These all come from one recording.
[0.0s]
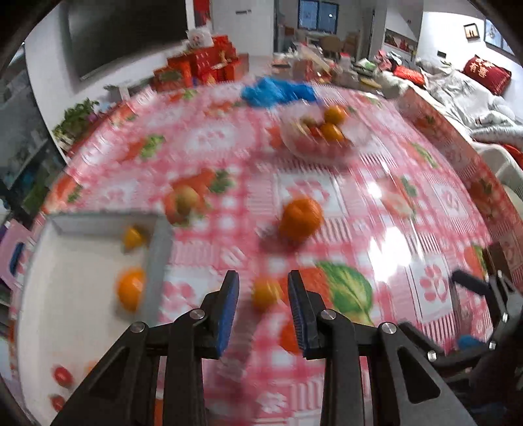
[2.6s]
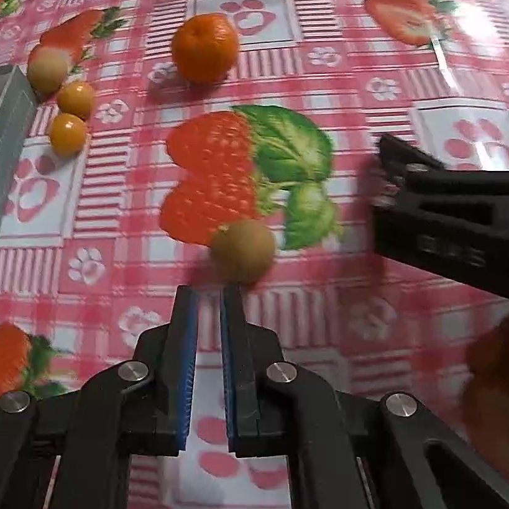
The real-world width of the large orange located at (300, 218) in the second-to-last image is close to 3 cm.
